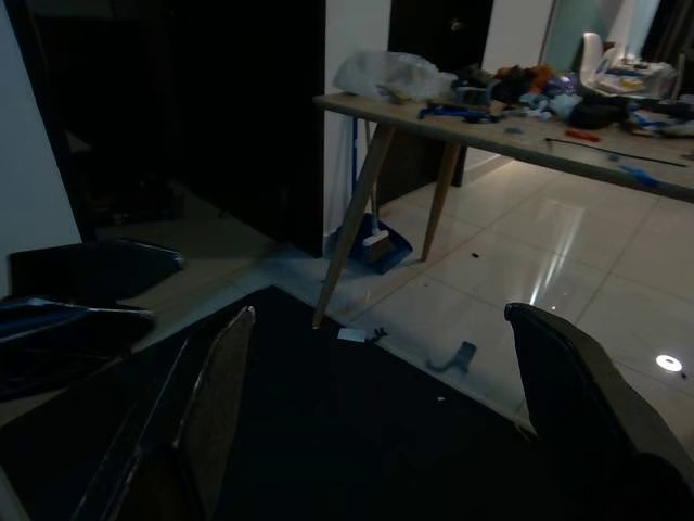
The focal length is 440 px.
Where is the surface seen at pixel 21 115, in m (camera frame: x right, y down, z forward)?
(-0.632, -0.268, 0.848)

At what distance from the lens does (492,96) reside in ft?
3.50

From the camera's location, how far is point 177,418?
0.227 feet

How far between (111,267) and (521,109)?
3.377 feet

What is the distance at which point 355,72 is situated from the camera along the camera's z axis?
3.376ft

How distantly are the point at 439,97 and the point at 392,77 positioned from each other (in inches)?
4.92

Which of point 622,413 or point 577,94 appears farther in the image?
point 577,94

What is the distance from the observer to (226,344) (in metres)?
0.09

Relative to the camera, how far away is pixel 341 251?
1.21 m

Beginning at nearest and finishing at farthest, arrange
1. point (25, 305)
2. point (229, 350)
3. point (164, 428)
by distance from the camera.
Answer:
point (164, 428), point (229, 350), point (25, 305)

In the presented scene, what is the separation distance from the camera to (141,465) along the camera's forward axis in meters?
0.07

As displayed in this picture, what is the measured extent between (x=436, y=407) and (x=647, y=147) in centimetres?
71.6

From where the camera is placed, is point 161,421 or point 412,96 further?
point 412,96

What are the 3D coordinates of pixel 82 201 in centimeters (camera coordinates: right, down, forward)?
(-59.2, -11.8, 97.8)

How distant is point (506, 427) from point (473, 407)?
88mm

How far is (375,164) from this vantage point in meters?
1.10

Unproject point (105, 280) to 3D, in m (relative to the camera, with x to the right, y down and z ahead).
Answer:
(-0.089, 0.010, 0.160)

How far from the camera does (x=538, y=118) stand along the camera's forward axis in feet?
3.09

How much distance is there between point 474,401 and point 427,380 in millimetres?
127

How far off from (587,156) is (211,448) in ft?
2.63

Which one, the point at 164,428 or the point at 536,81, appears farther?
the point at 536,81

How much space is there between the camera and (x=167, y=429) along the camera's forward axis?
0.221 ft

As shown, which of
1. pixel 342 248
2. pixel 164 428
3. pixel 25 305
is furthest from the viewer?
pixel 342 248
